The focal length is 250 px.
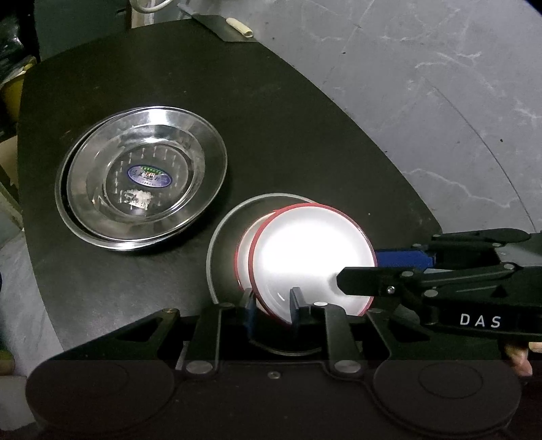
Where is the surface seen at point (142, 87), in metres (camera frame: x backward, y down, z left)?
(-0.284, -0.208, 0.189)

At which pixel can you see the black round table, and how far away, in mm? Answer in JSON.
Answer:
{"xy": [305, 135], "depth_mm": 328}

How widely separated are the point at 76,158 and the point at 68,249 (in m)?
0.089

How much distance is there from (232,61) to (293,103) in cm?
14.3

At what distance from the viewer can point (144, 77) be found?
293 millimetres

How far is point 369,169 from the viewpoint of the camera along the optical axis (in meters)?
0.341

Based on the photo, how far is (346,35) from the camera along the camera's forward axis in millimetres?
302

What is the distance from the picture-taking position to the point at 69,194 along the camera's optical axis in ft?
0.564

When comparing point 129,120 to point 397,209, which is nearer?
point 129,120

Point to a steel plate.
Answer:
(220, 250)

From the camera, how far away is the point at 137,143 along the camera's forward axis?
0.757 ft

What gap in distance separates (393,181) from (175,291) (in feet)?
1.084

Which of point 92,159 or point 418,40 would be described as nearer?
point 92,159

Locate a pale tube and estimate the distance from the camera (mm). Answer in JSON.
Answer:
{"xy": [237, 26], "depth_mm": 415}

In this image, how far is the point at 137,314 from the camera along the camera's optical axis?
0.591 feet

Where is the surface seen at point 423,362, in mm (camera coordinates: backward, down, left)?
(-52, 35, -40)

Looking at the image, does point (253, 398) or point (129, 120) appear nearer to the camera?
point (253, 398)

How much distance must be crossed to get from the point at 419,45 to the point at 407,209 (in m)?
0.246

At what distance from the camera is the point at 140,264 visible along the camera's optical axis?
0.198 m

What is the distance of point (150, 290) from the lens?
0.192 metres
